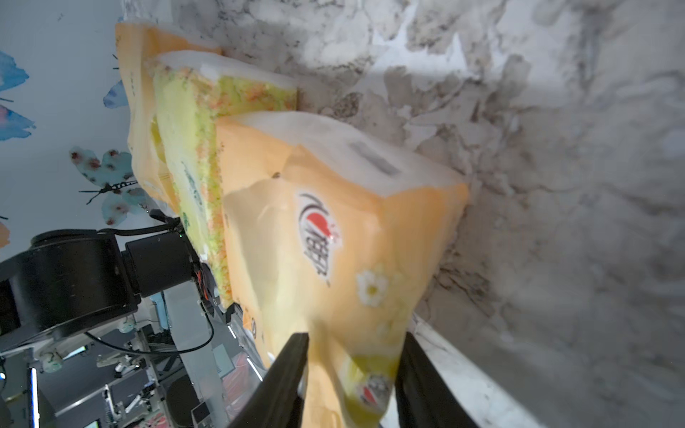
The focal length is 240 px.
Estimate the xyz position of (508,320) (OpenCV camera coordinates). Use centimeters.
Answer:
(5.7, 3.5, 8.3)

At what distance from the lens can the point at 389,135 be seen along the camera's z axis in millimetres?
98

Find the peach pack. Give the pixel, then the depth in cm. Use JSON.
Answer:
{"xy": [334, 230], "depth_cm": 6.3}

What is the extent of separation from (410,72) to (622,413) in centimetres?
11.7

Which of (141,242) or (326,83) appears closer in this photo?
(326,83)

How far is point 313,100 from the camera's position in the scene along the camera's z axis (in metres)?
0.123

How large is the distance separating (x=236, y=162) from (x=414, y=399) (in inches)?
3.89

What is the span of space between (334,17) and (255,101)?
49 mm

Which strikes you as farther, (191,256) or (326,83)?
(191,256)

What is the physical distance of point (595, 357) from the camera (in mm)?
70

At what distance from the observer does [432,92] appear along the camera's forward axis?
0.276 feet

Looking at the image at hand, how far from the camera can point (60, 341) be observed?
20.0cm

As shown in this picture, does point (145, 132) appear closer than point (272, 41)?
No

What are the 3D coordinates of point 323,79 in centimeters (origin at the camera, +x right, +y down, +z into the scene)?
(-1.0, -6.0, 11.6)

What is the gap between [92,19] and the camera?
36.4 cm

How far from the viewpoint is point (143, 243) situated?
264mm

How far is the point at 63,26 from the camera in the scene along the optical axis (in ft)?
1.147
